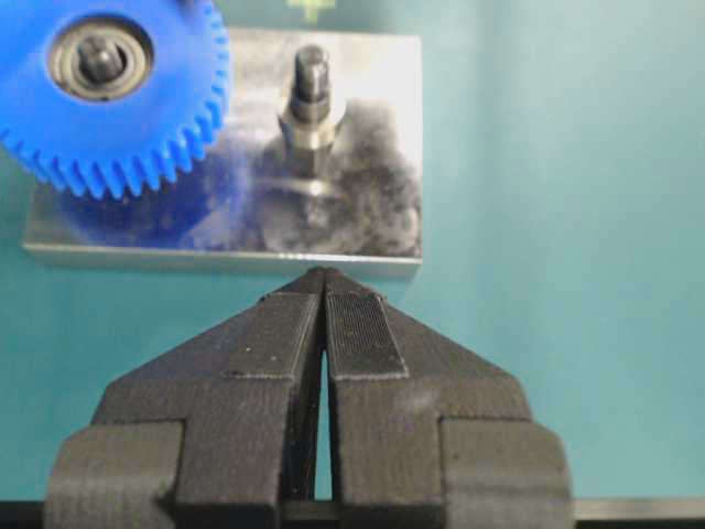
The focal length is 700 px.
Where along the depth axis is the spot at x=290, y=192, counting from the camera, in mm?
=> 274
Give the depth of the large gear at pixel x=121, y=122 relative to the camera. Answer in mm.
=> 227
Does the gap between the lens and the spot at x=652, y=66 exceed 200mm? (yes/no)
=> yes
